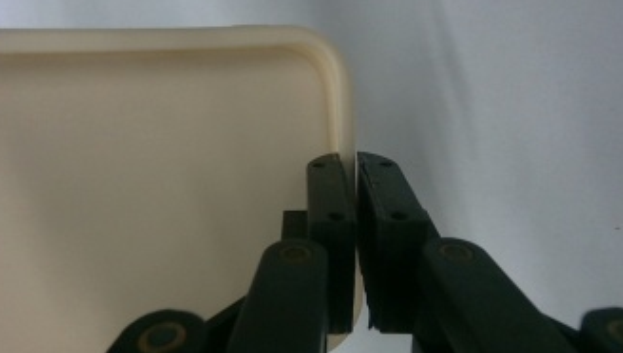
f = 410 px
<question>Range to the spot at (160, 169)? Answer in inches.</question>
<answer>4.2</answer>
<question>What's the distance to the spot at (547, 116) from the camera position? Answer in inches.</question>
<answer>5.3</answer>
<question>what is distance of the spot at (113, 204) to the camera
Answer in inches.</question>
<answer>4.4</answer>
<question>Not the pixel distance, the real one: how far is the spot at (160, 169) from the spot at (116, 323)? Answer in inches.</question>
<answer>2.1</answer>
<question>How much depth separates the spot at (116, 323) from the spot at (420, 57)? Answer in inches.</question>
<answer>1.0</answer>
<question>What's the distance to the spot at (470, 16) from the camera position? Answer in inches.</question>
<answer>5.5</answer>
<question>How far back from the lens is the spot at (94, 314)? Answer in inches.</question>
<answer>4.9</answer>
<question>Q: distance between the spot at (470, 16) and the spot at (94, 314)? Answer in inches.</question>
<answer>6.1</answer>
